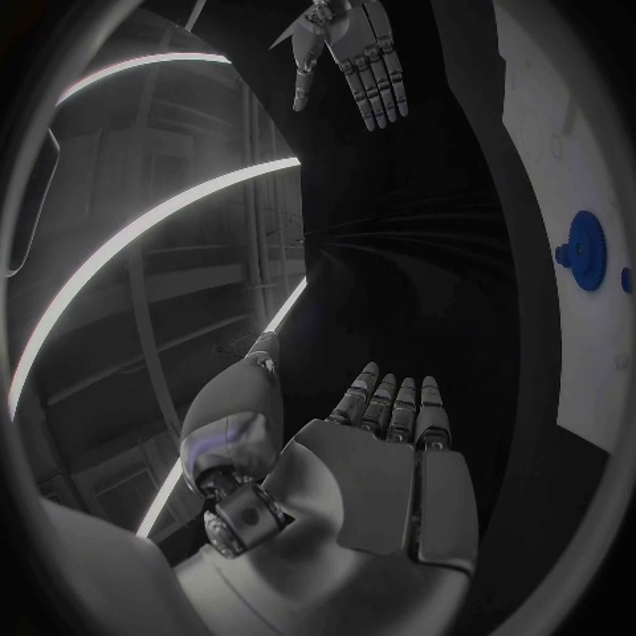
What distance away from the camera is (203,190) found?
1.29 meters

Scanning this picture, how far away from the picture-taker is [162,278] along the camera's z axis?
1470 millimetres

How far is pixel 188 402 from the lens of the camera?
1972 mm
